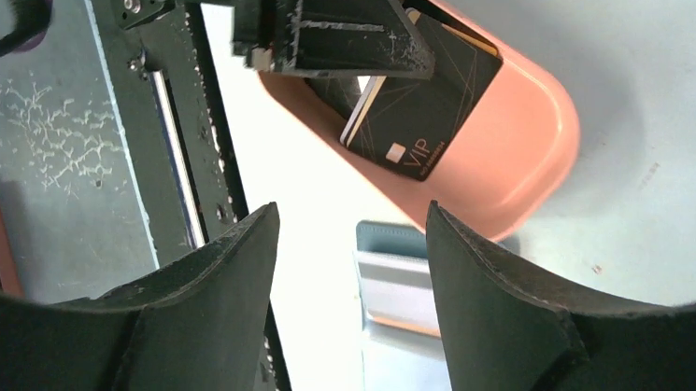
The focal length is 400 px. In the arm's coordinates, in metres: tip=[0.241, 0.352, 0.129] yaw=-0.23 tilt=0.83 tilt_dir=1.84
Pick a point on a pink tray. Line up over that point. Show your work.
Pink tray: pixel (507, 161)
Spot straight below the gripper: (434, 165)
Gap right in the image ≈ 0.041 m
Gap up in the image ≈ 0.004 m
Image right, in the arm's axes = (cos(yaw), sin(yaw)) = (cos(-0.23), sin(-0.23)) = (0.974, -0.228)
Image up, in the arm's axes = (-sin(yaw), cos(yaw)) = (0.228, 0.974)
Move = gap right · image right + gap up · image up = 0.041 · (0.974, -0.228) + 0.004 · (0.228, 0.974) = (0.041, -0.005) m
New position = tip + move = (0.241, 0.352) + (0.041, -0.005) = (0.282, 0.347) m
Length of the move = √(0.041² + (-0.005)²) = 0.041 m
Lined up to begin with (within 0.02 m)? 0.041 ≥ 0.02, so no
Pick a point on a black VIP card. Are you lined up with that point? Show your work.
Black VIP card: pixel (411, 113)
Spot straight below the gripper: (434, 165)
Gap right in the image ≈ -0.010 m
Gap up in the image ≈ 0.031 m
Image right, in the arm's axes = (cos(yaw), sin(yaw)) = (cos(-0.23), sin(-0.23)) = (0.974, -0.228)
Image up, in the arm's axes = (-sin(yaw), cos(yaw)) = (0.228, 0.974)
Move = gap right · image right + gap up · image up = -0.010 · (0.974, -0.228) + 0.031 · (0.228, 0.974) = (-0.003, 0.032) m
New position = tip + move = (0.241, 0.352) + (-0.003, 0.032) = (0.238, 0.384) m
Length of the move = √((-0.003)² + 0.032²) = 0.032 m
Lined up (within 0.02 m)? 0.032 ≥ 0.02, so no
